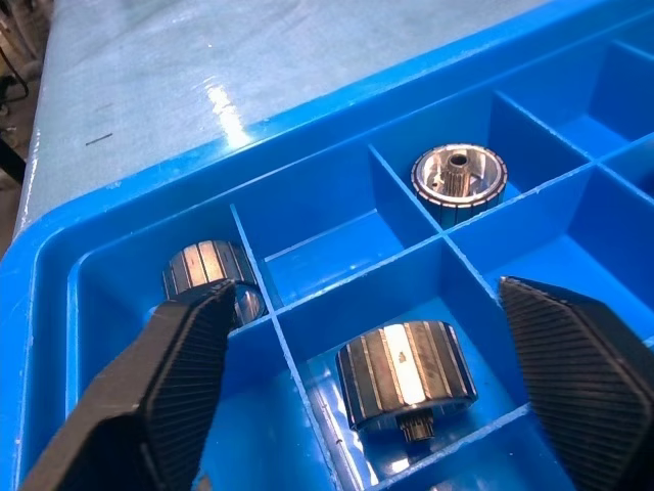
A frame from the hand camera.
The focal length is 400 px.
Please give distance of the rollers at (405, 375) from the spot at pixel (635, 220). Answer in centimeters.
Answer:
8.9
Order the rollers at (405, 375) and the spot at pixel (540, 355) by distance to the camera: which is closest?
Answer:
spot at pixel (540, 355)
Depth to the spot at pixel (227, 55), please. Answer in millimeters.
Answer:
309
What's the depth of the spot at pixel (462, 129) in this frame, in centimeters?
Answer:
16.3
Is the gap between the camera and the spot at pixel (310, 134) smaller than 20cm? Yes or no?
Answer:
Yes
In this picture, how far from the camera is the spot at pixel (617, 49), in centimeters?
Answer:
16.2
